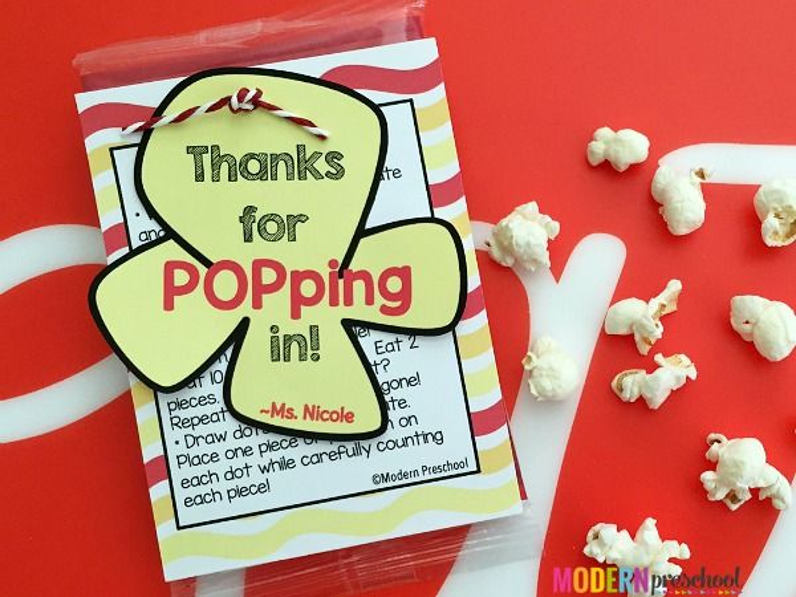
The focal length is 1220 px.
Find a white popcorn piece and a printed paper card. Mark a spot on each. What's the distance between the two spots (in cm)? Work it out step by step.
White popcorn piece: at (636, 548), depth ≈ 35.4 cm
Printed paper card: at (296, 307), depth ≈ 34.7 cm
Gap in the image plane ≈ 12.0 cm
Depth gap = 35.4 - 34.7 = 0.7 cm
Straight-line distance = √(gap in the image plane² + depth gap²) = √(12.0² + 0.7²) = 12.0 cm
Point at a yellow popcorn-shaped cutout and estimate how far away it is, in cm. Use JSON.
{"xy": [273, 258], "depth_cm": 34.7}
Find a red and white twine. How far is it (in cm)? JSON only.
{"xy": [234, 106], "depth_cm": 34.5}
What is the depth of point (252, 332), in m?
0.35
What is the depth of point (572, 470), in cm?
36.1
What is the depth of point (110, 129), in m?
0.35
